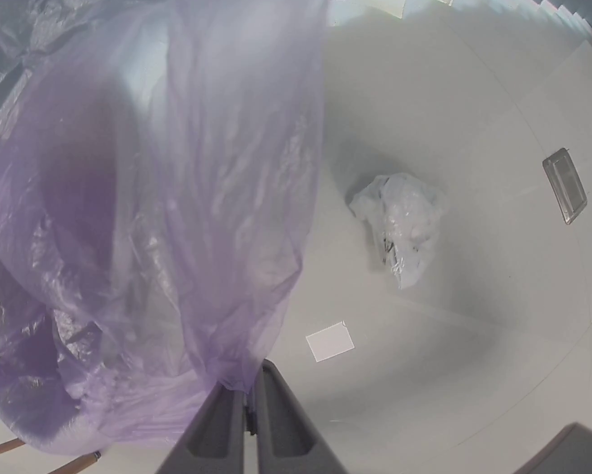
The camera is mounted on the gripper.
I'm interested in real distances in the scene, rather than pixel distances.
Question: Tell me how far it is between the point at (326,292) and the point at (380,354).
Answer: 0.105 metres

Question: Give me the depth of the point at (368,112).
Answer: 0.307 metres

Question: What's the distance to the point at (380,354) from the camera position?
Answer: 0.269 metres

